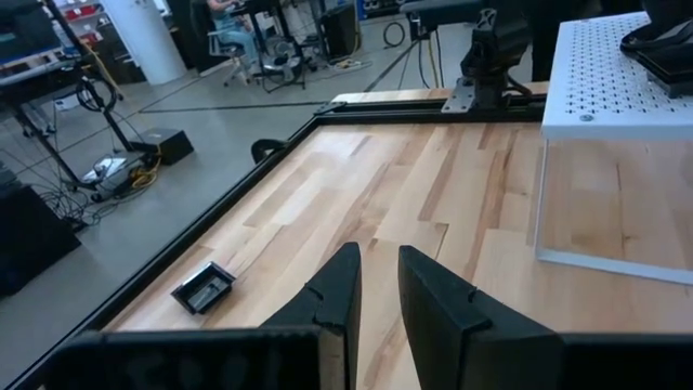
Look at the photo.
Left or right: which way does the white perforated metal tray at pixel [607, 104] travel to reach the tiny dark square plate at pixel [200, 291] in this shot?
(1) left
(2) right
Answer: (1)
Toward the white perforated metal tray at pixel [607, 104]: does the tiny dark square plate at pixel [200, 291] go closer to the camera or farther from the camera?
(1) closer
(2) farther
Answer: (1)
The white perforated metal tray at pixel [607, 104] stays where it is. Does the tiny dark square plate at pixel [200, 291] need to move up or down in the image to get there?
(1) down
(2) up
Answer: (2)
